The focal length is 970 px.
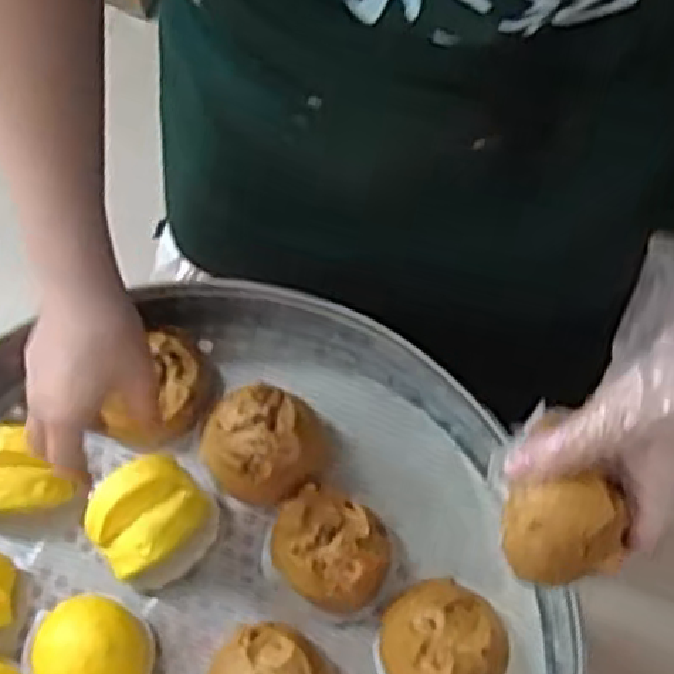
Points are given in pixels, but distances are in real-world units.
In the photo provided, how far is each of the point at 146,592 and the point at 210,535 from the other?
0.062 metres

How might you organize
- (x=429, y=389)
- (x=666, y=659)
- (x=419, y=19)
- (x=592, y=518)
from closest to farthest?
1. (x=419, y=19)
2. (x=592, y=518)
3. (x=429, y=389)
4. (x=666, y=659)

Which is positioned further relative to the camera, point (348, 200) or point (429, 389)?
point (429, 389)

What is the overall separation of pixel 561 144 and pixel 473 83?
84 mm

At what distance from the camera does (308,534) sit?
672mm

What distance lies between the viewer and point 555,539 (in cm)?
45.7

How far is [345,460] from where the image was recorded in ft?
2.475

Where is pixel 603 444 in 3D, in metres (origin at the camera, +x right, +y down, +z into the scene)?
(0.122, 0.050, 0.445)

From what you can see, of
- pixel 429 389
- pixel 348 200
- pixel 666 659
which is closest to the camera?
pixel 348 200

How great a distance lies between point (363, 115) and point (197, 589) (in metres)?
0.367

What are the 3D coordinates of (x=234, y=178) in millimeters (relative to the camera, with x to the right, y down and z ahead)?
(-70, -107, 661)

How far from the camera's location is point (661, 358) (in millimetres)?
439

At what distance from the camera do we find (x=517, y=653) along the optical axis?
697 millimetres

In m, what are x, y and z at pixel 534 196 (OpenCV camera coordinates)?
(0.122, -0.087, 0.614)

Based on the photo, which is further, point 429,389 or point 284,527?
point 429,389

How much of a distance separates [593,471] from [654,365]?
0.188ft

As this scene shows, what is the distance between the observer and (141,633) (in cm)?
68.5

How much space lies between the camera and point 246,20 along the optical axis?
0.541m

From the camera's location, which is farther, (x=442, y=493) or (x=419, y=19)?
(x=442, y=493)

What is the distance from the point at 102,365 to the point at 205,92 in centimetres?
20.2

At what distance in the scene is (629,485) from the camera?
1.527 ft

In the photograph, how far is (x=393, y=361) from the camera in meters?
0.792

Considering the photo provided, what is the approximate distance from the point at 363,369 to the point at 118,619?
0.273 meters
